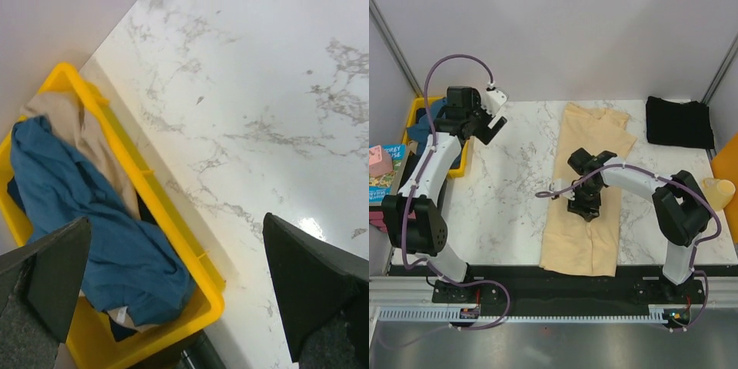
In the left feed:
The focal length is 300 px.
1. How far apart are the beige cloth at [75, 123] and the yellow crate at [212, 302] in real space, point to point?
Around 26.4 cm.
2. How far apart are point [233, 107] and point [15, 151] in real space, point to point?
Around 28.0 cm.
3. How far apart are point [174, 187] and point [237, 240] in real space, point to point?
Around 10.5 cm.
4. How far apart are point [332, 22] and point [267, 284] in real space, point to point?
Around 28.6 cm.
